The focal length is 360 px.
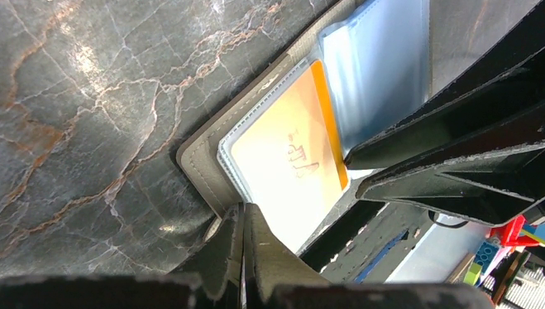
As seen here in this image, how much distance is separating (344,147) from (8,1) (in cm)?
15.0

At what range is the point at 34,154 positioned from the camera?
8.9cm

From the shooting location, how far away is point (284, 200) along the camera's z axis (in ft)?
0.545

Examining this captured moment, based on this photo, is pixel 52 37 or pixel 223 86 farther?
pixel 223 86

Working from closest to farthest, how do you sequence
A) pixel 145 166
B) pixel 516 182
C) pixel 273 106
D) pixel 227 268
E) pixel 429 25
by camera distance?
pixel 227 268 < pixel 145 166 < pixel 273 106 < pixel 516 182 < pixel 429 25

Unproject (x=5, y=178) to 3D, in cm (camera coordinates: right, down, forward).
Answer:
(-6.8, 0.6, 8.6)

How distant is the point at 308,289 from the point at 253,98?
10.8 centimetres

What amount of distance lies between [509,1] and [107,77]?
0.335 metres

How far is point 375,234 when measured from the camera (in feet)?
0.959

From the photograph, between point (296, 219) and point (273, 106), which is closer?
point (273, 106)

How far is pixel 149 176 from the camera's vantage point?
117 mm

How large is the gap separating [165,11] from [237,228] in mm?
67

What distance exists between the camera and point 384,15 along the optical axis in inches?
6.65

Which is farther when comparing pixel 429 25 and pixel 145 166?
pixel 429 25

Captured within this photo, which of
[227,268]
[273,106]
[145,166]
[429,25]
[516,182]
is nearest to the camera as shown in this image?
[227,268]

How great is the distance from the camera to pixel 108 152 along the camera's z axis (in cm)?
10.4

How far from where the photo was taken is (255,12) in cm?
12.4

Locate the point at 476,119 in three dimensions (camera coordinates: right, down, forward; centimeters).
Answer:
(9.8, -1.7, 17.9)

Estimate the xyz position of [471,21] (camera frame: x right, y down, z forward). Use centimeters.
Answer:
(14.2, -9.5, 26.8)

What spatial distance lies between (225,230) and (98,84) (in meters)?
0.055

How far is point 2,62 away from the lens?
0.077 metres

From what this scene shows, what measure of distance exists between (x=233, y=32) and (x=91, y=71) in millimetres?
49

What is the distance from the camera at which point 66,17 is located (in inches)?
3.29
